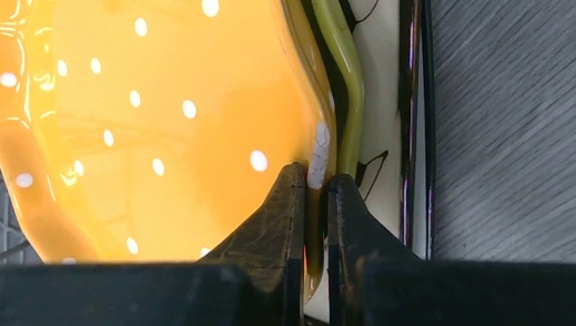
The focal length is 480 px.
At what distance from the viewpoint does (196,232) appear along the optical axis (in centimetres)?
19.1

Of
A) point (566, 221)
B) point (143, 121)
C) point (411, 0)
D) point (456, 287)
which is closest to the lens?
point (456, 287)

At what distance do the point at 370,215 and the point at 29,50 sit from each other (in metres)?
0.194

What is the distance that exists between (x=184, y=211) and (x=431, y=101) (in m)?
0.103

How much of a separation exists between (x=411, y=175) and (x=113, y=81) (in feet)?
0.406

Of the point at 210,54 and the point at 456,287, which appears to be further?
the point at 210,54

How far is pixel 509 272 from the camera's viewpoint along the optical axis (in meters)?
0.034

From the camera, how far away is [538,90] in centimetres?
16.0

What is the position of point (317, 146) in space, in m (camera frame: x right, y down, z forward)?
(0.008, -0.005, 0.130)

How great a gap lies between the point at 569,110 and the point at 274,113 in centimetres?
10.2

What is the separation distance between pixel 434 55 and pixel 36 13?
0.570 ft

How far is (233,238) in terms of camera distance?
0.093 meters

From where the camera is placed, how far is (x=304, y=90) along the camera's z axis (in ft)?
0.427

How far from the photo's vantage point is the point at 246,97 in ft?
0.513

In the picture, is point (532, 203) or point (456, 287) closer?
point (456, 287)

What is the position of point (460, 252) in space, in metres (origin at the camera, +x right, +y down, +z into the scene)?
(0.073, 0.038, 0.202)

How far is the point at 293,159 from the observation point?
0.493 feet

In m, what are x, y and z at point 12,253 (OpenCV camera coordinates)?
(-0.261, 0.085, 0.485)

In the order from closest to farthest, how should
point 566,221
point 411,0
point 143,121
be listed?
point 411,0 → point 566,221 → point 143,121

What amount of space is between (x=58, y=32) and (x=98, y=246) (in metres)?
0.099

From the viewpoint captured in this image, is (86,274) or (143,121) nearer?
(86,274)

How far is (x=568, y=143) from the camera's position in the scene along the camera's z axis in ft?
0.526

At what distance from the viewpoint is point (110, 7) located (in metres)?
0.187
